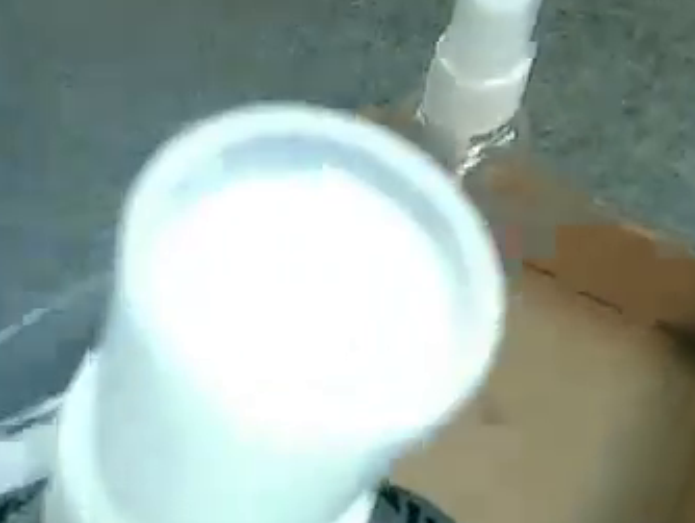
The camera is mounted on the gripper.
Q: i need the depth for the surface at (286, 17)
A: about 388 millimetres
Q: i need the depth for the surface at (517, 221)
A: about 322 millimetres
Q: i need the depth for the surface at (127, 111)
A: about 363 millimetres
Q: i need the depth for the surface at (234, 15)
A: about 388 millimetres
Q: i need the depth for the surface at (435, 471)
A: about 299 millimetres
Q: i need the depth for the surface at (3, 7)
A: about 386 millimetres
